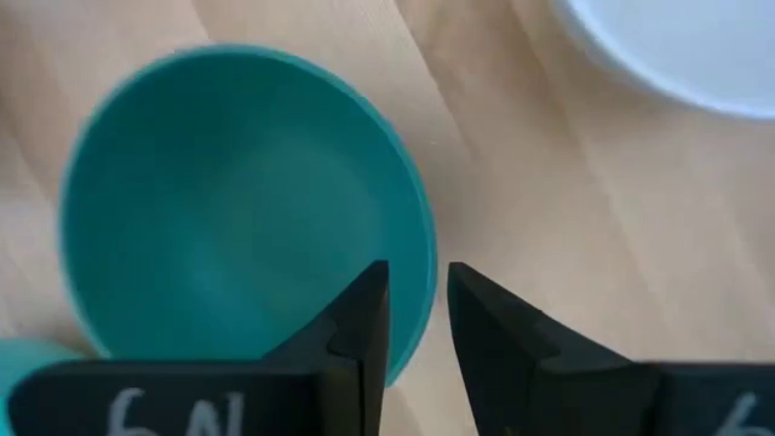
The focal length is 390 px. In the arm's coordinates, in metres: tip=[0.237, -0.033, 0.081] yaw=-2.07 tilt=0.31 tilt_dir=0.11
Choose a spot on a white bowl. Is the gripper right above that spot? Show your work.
White bowl: pixel (690, 47)
Spot straight below the gripper: (439, 232)
Offset right in the picture ≈ 0.108 m
Offset up in the picture ≈ 0.086 m
Picture right, in the arm's axes = (cos(yaw), sin(yaw)) = (cos(-2.07), sin(-2.07)) = (-0.479, -0.878)
Picture up, in the arm's axes = (-sin(yaw), cos(yaw)) = (0.878, -0.479)
Move = offset right · picture right + offset up · picture up = 0.108 · (-0.479, -0.878) + 0.086 · (0.878, -0.479) = (0.024, -0.136) m
Target = tip + move = (0.237, -0.033) + (0.024, -0.136) = (0.261, -0.169) m
Distance to move = √(0.024² + (-0.136)²) = 0.138 m
Lined up (within 0.02 m)? 0.138 ≥ 0.02, so no
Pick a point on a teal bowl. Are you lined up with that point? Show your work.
Teal bowl: pixel (244, 191)
Spot straight below the gripper: (439, 232)
Offset right in the picture ≈ -0.096 m
Offset up in the picture ≈ 0.021 m
Picture right, in the arm's axes = (cos(yaw), sin(yaw)) = (cos(-2.07), sin(-2.07)) = (-0.479, -0.878)
Picture up, in the arm's axes = (-sin(yaw), cos(yaw)) = (0.878, -0.479)
Move = offset right · picture right + offset up · picture up = -0.096 · (-0.479, -0.878) + 0.021 · (0.878, -0.479) = (0.064, 0.074) m
Target = tip + move = (0.237, -0.033) + (0.064, 0.074) = (0.301, 0.041) m
Distance to move = √(0.064² + 0.074²) = 0.098 m
Lined up (within 0.02 m)? 0.098 ≥ 0.02, so no
